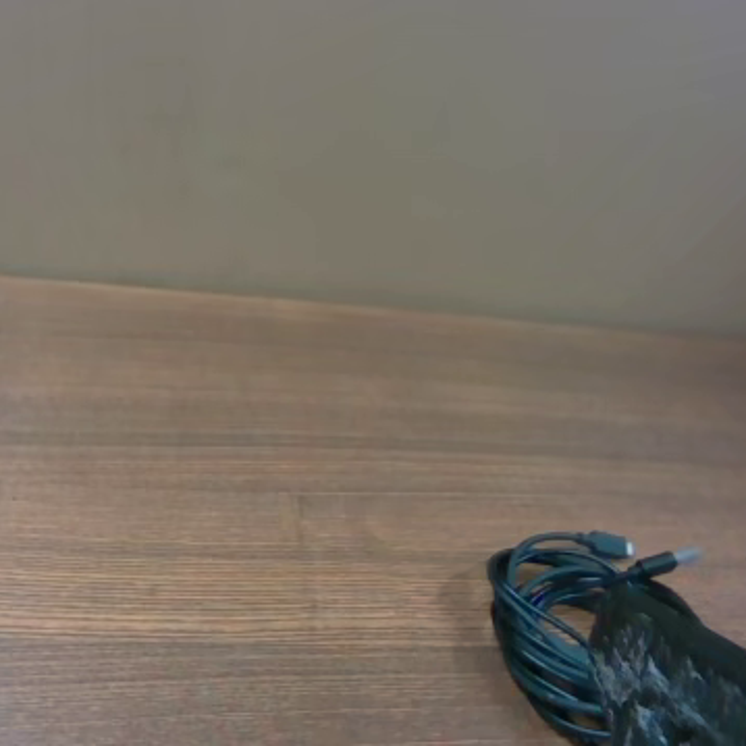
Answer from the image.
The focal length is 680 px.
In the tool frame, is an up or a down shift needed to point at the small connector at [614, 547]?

It's down.

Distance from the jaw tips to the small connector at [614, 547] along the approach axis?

The small connector at [614, 547] is 22.4 centimetres ahead.

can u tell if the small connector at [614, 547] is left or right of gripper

For the small connector at [614, 547], it's right.

